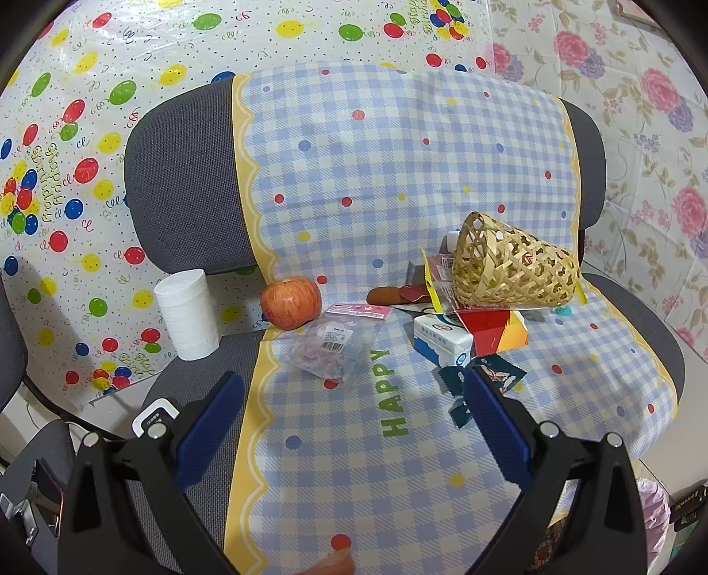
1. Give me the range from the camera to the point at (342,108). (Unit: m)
roughly 0.282 metres
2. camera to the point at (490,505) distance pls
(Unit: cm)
roughly 15.1 centimetres
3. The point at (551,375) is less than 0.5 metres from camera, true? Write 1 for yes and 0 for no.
1
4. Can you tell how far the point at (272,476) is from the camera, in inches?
roughly 7.9 inches
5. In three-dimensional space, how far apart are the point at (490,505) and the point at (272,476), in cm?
roughly 18.9 centimetres
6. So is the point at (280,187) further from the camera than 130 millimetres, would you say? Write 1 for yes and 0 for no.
1
